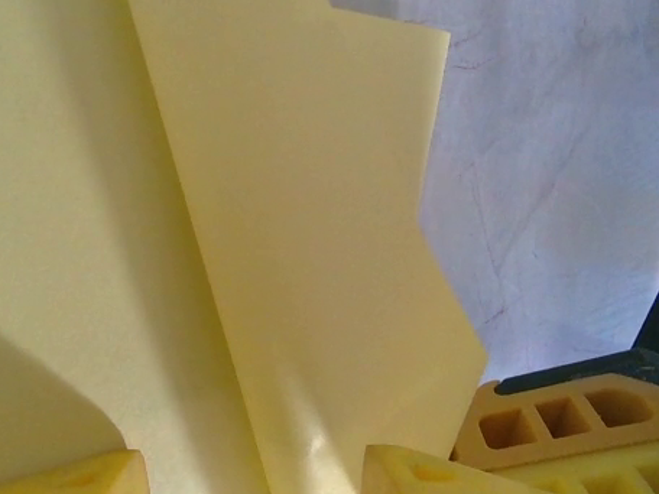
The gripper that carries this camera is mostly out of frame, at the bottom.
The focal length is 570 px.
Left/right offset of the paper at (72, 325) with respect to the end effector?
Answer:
left by 25 mm
